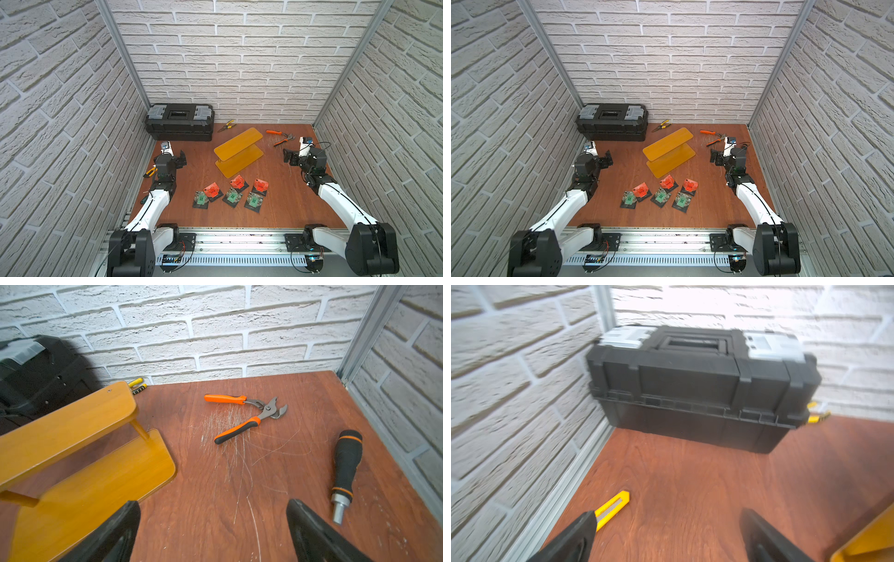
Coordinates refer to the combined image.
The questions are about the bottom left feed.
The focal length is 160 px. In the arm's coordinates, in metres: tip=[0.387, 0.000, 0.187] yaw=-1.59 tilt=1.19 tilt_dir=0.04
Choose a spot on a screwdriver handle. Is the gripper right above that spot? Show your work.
Screwdriver handle: at (346, 464)
Going straight down, the gripper lands at: (231, 544)
Gap right in the image ≈ 0.193 m
Gap up in the image ≈ 0.093 m
Image right, in the arm's axes = (cos(yaw), sin(yaw)) = (cos(-1.59), sin(-1.59)) = (-0.019, -1.000)
Image up, in the arm's axes = (-sin(yaw), cos(yaw)) = (1.000, -0.019)
Move = gap right × image right + gap up × image up = 0.193 × (-0.019, -1.000) + 0.093 × (1.000, -0.019) = (0.089, -0.195) m
New position = tip + move = (0.387, 0.000) + (0.089, -0.195) = (0.476, -0.195) m
Distance to move = √(0.089² + (-0.195)²) = 0.214 m
Lined up (within 0.02 m)? 0.214 ≥ 0.02, so no
